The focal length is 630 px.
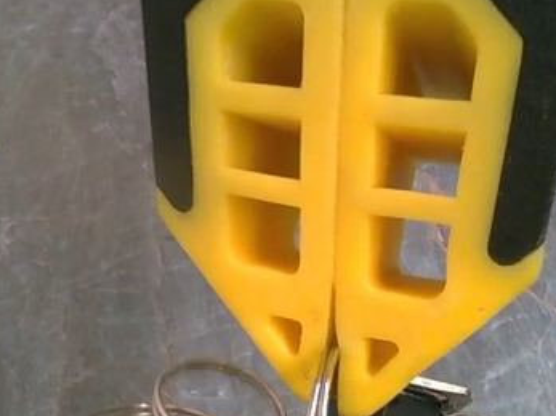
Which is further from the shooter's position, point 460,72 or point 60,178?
point 60,178

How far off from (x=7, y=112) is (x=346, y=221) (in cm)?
41.0

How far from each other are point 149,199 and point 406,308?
1.028 feet

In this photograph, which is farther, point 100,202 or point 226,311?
point 100,202

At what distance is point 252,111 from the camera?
0.255ft

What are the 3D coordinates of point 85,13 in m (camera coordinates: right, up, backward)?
(-0.147, 0.149, -0.485)

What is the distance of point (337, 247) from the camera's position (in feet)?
0.26

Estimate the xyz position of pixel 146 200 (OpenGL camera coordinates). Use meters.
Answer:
(-0.078, 0.004, -0.377)

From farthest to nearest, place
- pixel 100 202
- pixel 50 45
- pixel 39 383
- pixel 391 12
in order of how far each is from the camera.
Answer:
pixel 50 45
pixel 100 202
pixel 39 383
pixel 391 12

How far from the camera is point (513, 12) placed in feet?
0.21

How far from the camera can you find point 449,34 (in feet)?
0.23

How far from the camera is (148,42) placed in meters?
0.08

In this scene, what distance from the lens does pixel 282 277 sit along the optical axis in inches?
3.30

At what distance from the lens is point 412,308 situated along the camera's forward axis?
79 millimetres

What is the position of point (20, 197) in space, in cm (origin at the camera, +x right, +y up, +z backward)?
(-15.9, 0.6, -38.9)

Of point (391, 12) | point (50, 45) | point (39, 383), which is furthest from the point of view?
point (50, 45)

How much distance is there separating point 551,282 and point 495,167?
0.28 meters

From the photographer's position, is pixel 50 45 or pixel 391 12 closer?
pixel 391 12

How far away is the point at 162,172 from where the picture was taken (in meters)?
0.09

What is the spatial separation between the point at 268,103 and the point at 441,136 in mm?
21

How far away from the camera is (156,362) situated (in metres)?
0.32

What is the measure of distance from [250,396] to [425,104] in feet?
0.84
